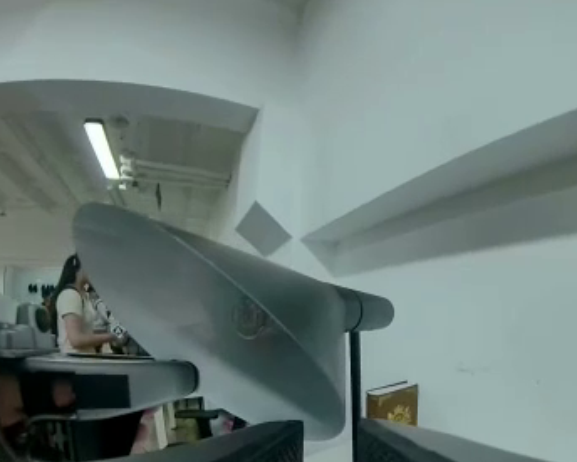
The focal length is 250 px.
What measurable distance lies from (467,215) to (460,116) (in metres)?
0.236

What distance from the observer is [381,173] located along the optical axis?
61.5 centimetres

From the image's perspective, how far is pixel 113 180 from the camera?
3.261 metres

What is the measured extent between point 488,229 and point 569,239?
17.7 centimetres

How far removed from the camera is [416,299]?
61.7cm

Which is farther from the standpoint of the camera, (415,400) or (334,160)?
(334,160)

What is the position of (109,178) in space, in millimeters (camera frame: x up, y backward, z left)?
(773, -3202, 2359)

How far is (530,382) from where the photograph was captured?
0.964 feet

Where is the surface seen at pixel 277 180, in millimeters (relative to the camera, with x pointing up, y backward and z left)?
(203, -1056, 45)

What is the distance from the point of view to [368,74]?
0.736 meters

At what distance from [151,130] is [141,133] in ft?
0.504

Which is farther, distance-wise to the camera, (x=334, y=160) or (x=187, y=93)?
(x=187, y=93)

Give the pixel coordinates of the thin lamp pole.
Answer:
[356, 419]

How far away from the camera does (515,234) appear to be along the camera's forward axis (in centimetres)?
40.5

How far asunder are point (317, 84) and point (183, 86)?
1.929ft

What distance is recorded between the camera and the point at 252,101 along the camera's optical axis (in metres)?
1.223

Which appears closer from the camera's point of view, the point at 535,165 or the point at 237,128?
the point at 535,165

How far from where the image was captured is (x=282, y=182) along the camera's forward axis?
3.479 feet
